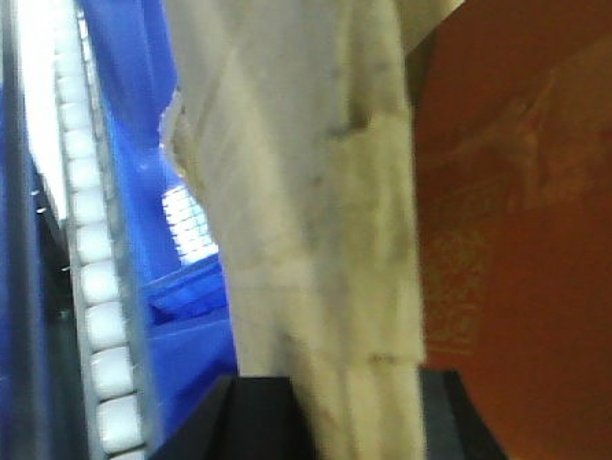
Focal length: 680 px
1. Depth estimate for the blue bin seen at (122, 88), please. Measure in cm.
52.7 cm.
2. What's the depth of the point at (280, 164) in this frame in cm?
10.2 cm.
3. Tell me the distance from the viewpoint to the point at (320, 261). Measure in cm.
8.7 cm.
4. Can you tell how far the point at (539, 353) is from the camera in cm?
16.7 cm.
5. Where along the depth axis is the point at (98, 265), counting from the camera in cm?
48.7 cm.
